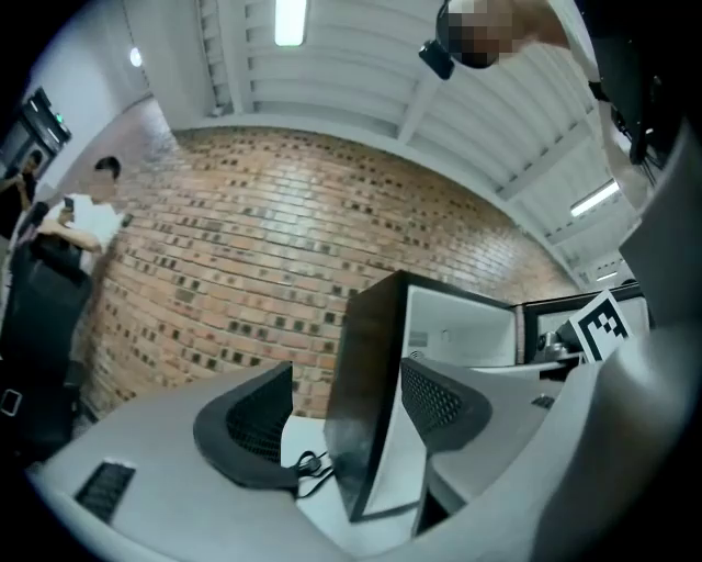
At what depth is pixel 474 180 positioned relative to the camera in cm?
139.3

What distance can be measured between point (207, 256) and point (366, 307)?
78.4 cm

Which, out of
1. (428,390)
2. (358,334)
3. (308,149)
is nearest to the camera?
(428,390)

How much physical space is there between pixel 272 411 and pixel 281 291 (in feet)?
2.206

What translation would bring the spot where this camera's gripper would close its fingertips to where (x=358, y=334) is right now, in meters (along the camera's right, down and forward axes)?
(0.017, 0.084, 0.278)

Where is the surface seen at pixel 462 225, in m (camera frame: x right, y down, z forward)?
(0.872, -0.397, 1.086)

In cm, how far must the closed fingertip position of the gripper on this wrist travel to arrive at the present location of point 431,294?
22.0

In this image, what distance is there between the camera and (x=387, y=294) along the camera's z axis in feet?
0.948

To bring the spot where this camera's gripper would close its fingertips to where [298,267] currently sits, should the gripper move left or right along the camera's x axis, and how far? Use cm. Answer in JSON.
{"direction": "left", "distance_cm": 23.1}

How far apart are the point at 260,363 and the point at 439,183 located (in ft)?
5.594

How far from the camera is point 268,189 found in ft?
2.686

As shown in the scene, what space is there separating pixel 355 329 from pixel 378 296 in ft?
0.446

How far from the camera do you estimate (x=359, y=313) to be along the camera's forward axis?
42.1 centimetres

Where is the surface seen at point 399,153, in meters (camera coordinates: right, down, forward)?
(0.443, -1.065, 1.185)

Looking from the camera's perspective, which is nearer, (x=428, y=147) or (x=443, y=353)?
(x=443, y=353)

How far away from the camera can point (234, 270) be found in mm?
664

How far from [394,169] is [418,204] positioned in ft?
1.125

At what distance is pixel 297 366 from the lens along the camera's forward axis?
2.019ft

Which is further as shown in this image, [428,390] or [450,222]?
[450,222]

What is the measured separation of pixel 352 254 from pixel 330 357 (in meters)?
0.488

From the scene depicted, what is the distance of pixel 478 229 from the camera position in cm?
113.3

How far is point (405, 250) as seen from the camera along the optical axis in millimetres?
886

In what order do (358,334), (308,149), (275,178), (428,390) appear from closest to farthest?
(428,390) → (358,334) → (275,178) → (308,149)

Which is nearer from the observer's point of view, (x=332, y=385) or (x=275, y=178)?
(x=332, y=385)

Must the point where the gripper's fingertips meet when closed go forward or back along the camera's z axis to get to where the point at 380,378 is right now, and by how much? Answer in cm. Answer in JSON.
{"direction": "forward", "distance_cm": 11.9}

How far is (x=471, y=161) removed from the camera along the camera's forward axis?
1395mm

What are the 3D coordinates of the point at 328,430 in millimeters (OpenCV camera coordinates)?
(-57, 449, 380)
